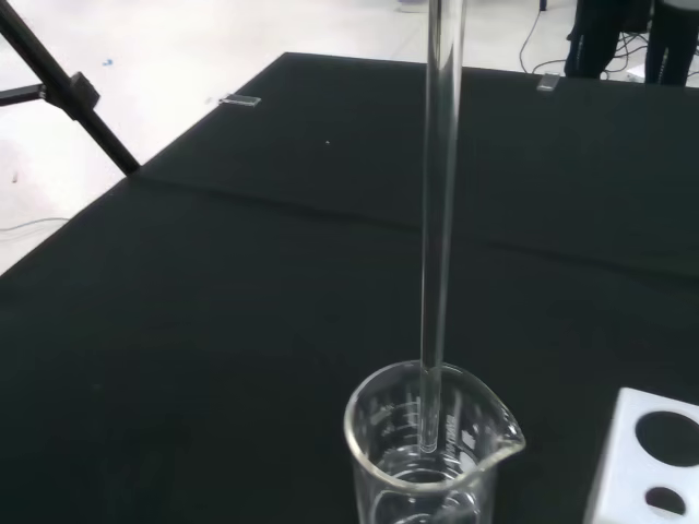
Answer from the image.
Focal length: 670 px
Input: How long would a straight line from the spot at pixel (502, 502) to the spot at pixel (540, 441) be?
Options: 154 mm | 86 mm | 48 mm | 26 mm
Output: 48 mm
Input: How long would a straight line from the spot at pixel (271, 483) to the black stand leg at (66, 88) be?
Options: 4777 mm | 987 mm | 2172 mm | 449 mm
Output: 449 mm
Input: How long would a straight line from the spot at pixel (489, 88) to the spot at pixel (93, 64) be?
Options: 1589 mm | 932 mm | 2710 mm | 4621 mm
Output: 2710 mm
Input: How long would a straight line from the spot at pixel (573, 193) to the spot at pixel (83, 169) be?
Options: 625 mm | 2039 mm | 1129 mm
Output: 2039 mm
